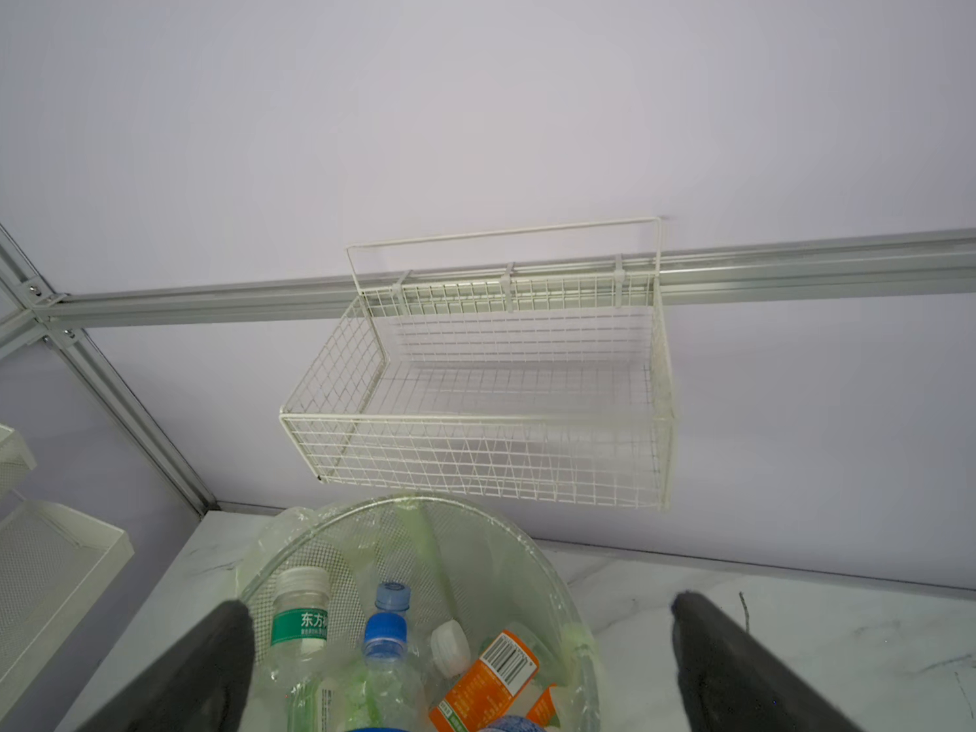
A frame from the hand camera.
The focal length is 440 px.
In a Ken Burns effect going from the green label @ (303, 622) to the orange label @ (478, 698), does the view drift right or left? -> right
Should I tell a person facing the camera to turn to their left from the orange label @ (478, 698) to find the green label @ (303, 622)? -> no
